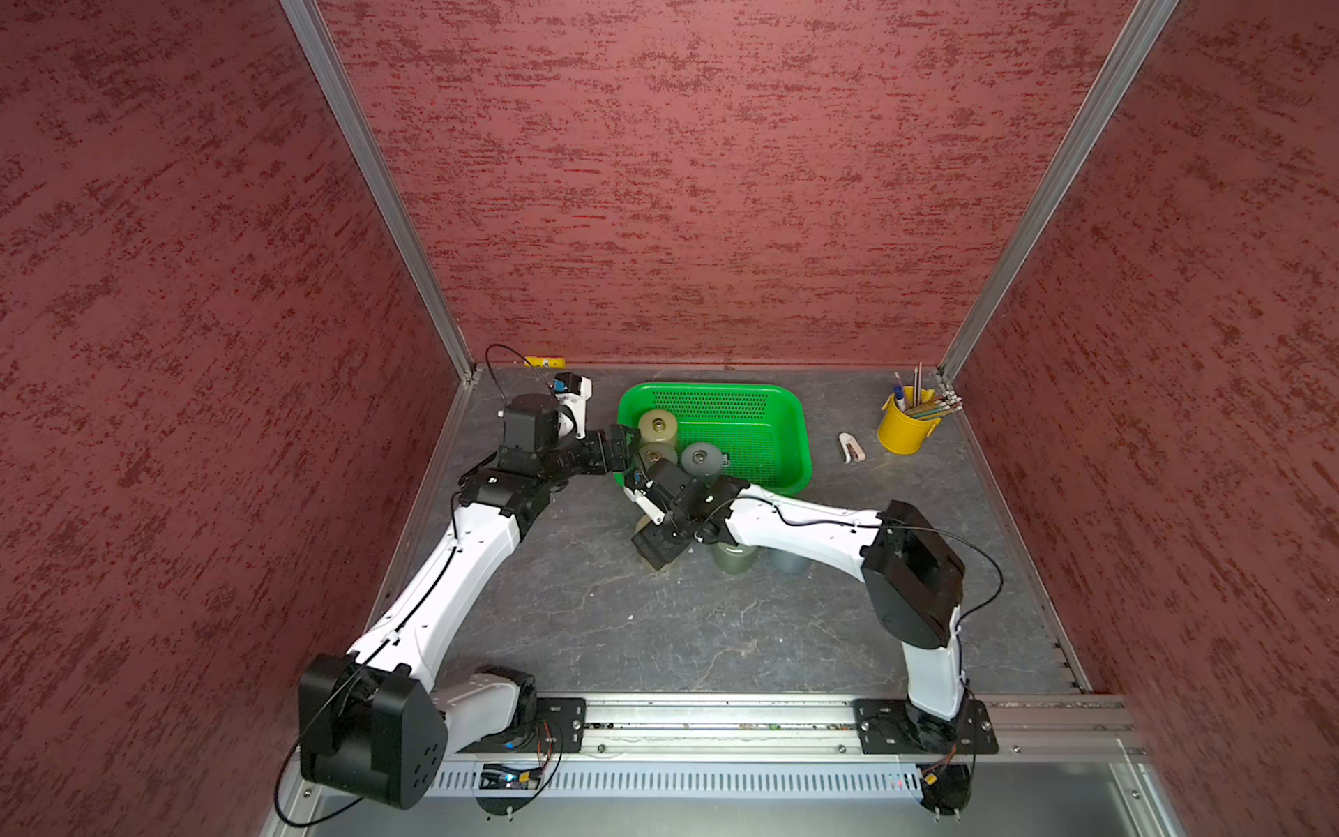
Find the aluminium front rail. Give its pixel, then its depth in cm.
(723, 730), 76.8 cm
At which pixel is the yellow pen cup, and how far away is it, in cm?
(906, 430), 103.1 cm
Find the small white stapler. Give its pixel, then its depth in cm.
(846, 441), 107.2 cm
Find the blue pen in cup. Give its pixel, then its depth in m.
(899, 393), 1.032 m
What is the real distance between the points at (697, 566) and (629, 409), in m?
0.34
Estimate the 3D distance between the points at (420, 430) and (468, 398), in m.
0.15
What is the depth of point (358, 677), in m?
0.41
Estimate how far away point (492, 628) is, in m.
0.85
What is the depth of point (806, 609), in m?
0.87
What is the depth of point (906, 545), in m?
0.55
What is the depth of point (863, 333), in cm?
119.4
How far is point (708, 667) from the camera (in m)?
0.81
